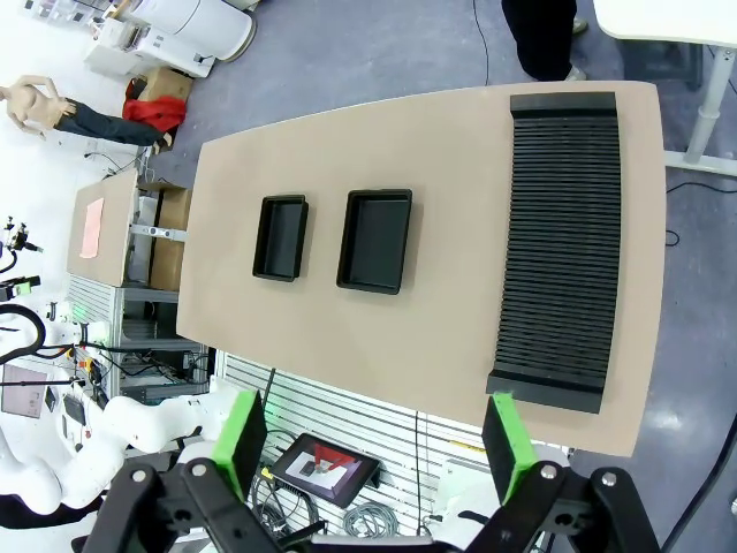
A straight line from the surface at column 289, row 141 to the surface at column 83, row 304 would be 1.988 metres long.
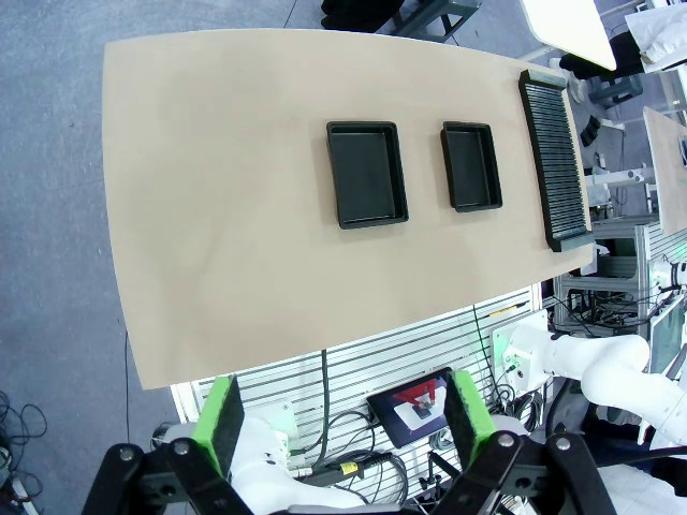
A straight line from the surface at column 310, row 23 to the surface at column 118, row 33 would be 0.856 metres long.
